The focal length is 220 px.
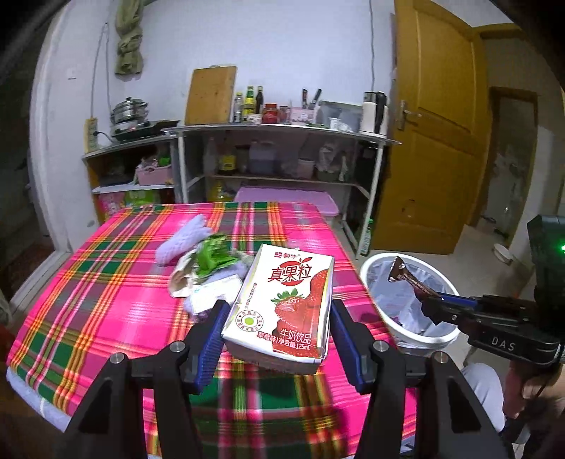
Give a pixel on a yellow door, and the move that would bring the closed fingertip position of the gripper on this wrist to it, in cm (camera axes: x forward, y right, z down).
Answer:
[434, 124], offset (76.9, 92.6, -77.3)

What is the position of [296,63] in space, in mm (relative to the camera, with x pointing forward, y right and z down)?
(1036, 102, -1194)

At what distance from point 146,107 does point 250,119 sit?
82.8 cm

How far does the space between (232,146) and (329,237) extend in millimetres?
1064

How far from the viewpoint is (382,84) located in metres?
1.067

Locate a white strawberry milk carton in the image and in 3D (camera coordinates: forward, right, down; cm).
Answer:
[286,304], at (10.7, 0.3, 2.9)

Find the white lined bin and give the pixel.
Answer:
[406, 339]

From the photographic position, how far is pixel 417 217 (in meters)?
1.232

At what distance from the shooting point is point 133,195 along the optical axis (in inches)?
42.70

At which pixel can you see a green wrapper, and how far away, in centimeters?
[212,256], 28.8 centimeters

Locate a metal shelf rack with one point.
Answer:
(283, 134)

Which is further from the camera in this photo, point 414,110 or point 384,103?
point 414,110

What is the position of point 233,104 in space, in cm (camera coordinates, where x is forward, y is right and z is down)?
(116.0, -29.9, -92.0)

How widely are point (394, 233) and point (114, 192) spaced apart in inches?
72.35

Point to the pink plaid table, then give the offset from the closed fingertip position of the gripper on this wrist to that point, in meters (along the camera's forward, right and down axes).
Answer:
(106, 300), offset (0.115, -0.265, 0.047)

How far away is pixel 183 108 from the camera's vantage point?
1.162 meters

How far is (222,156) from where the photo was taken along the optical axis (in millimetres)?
1230

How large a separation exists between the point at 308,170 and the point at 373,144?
516 mm

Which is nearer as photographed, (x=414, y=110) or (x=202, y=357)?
(x=202, y=357)

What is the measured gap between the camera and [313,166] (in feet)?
4.269

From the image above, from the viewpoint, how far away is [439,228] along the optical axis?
1266 millimetres

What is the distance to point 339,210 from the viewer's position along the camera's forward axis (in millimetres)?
1573

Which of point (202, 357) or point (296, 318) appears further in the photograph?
point (296, 318)
